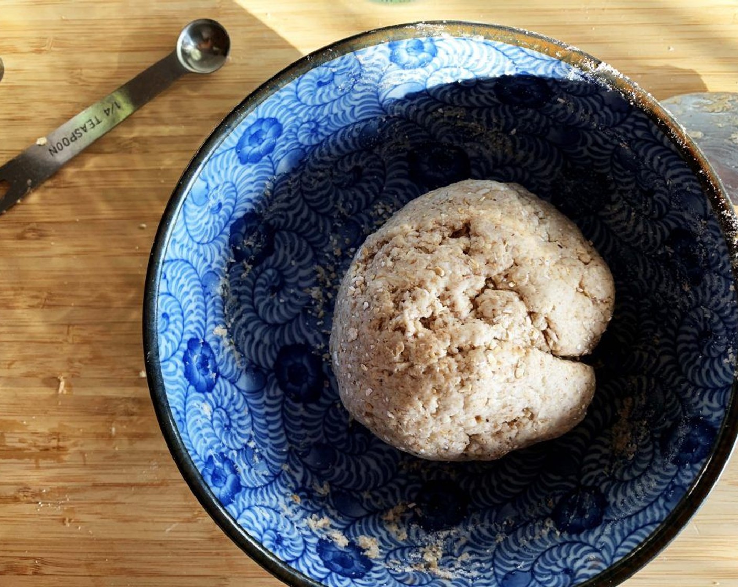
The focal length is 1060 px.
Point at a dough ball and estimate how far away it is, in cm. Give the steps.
Pixel: (470, 324)
Opposite edges: (370, 428), (570, 220)
Span in the image = sqrt((570 - 370)^2 + (428 - 220)^2) = 289 px
Actual span ≈ 8.5 cm
Depth = focal length * actual span / span in the image = 1060 * 8.5 / 289 = 31.2 cm
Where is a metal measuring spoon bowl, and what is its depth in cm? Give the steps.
Pixel: (203, 46)
Opposite edges: (190, 70), (216, 22)
Span in the image = sqrt((216 - 190)^2 + (70 - 22)^2) = 55 px
Actual span ≈ 1.8 cm
Depth = focal length * actual span / span in the image = 1060 * 1.8 / 55 = 34.7 cm
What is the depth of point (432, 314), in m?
0.306
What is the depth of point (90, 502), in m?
0.355
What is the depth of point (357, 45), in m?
0.319
